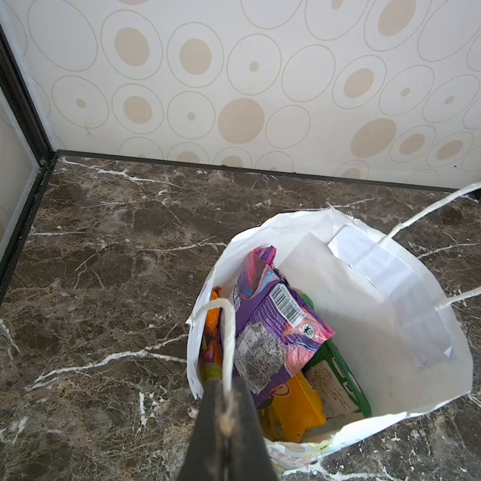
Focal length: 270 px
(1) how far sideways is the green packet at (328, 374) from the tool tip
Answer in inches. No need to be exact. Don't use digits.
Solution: Right by five inches.
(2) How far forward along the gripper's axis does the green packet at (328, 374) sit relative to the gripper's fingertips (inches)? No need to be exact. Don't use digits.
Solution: Six inches.
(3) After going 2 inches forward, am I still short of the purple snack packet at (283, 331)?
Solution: Yes.
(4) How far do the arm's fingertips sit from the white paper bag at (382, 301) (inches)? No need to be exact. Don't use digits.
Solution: Ten inches.
